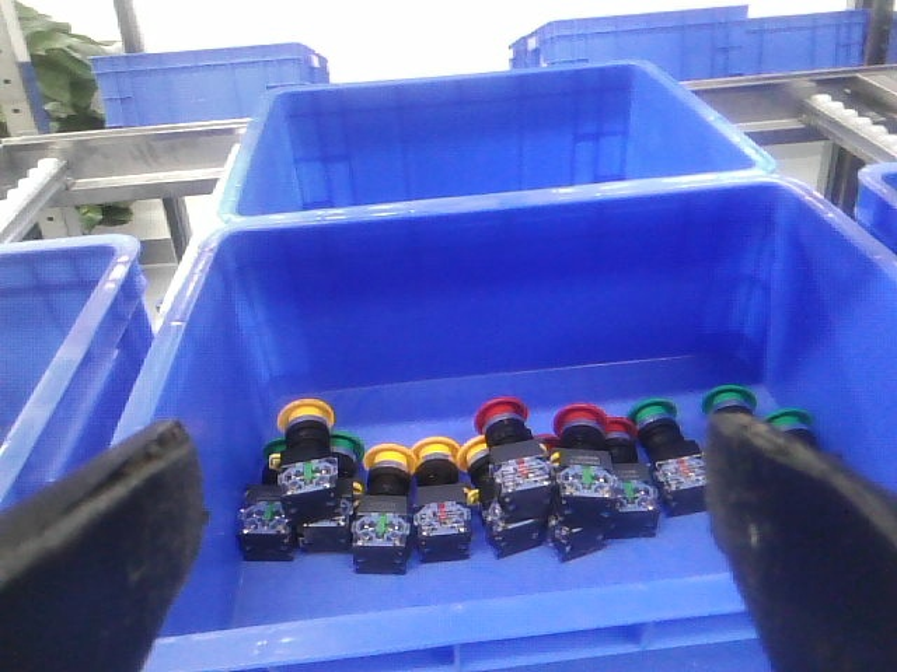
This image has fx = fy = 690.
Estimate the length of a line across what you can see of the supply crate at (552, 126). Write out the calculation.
True span ≈ 42.6 cm
Edge pixels: (236, 160), (713, 110)
Apparent span = √((713 − 236)² + (160 − 110)²) = 480 px
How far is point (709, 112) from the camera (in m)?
0.626
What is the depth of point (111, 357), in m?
0.408
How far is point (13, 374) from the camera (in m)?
0.522
